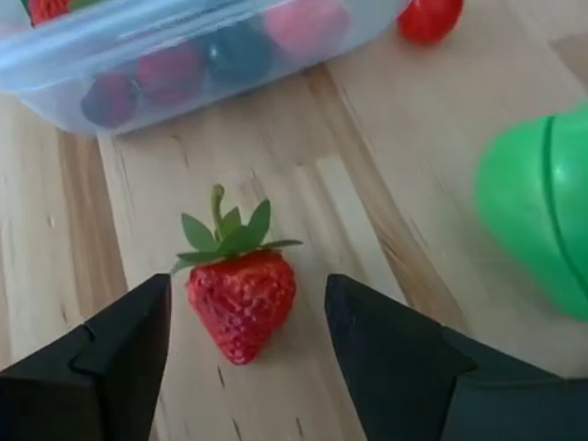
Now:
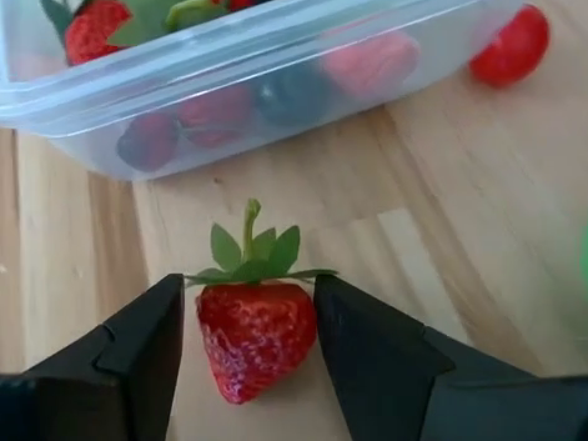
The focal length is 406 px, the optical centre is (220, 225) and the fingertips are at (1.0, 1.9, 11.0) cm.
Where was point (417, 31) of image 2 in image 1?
out of view
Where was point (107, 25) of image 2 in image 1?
out of view
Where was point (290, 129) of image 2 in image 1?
[237, 87]
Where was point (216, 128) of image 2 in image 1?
[170, 86]
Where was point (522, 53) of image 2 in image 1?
[441, 11]
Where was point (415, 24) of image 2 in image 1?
out of view
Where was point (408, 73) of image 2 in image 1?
[341, 32]
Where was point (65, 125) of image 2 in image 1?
[31, 80]
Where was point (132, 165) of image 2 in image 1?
[97, 123]
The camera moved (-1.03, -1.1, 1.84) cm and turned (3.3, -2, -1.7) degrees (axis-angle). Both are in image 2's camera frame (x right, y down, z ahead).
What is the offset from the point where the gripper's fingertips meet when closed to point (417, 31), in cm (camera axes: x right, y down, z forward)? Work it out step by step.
In image 1: out of view, so can't triangulate
Depth ~ 10.1 cm
Right of the camera = (x - centre x) * depth / focal length = (417 - 220) * 10.1 / 406 = 4.9 cm
Down from the camera = (y - centre y) * depth / focal length = (31 - 225) * 10.1 / 406 = -4.8 cm
From the fingertips = (right, down, depth) - fingertips = (4.9, -4.8, 10.1) - (1.0, 1.9, 11.0) = (3.9, -6.7, -0.9) cm
Between the fingers? no
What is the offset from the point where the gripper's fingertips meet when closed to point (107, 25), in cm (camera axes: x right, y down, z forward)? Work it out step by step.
In image 1: out of view, so can't triangulate
Depth ~ 13.2 cm
Right of the camera = (x - centre x) * depth / focal length = (107 - 220) * 13.2 / 406 = -3.7 cm
Down from the camera = (y - centre y) * depth / focal length = (25 - 225) * 13.2 / 406 = -6.5 cm
From the fingertips = (right, down, depth) - fingertips = (-3.7, -6.5, 13.2) - (1.0, 1.9, 11.0) = (-4.7, -8.4, 2.2) cm
Between the fingers? no
